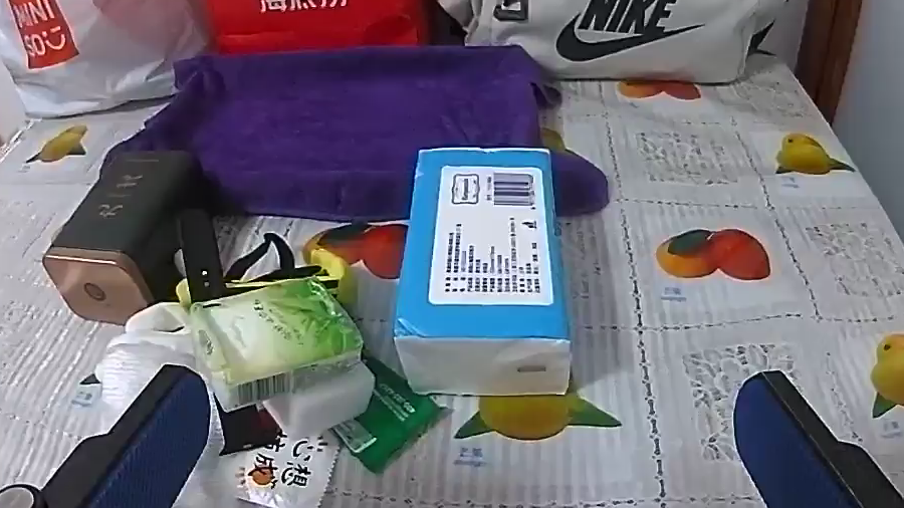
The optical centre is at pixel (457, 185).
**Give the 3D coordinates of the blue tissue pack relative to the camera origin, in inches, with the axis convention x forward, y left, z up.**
13.0, -0.3, -1.5

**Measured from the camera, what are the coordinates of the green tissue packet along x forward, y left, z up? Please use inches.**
10.9, 3.7, -2.6

